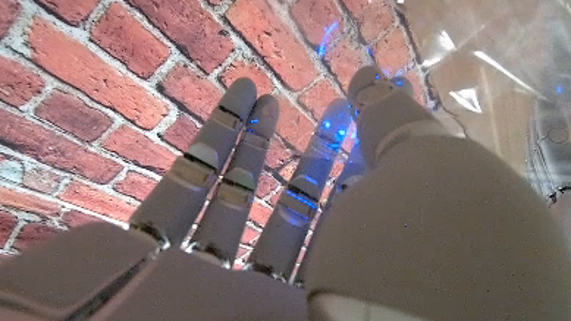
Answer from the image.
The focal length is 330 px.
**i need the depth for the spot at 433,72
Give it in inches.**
Around 24.2 inches.

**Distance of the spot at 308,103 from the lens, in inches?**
Around 23.3 inches.

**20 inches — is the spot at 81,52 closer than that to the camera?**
Yep.

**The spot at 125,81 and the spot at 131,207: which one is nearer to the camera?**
The spot at 125,81.

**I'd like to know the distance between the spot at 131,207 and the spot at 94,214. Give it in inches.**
Around 2.5 inches.

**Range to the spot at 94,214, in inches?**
Around 23.7 inches.

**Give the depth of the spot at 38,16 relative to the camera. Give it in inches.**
Around 14.9 inches.

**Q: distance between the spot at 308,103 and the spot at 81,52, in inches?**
Around 13.5 inches.

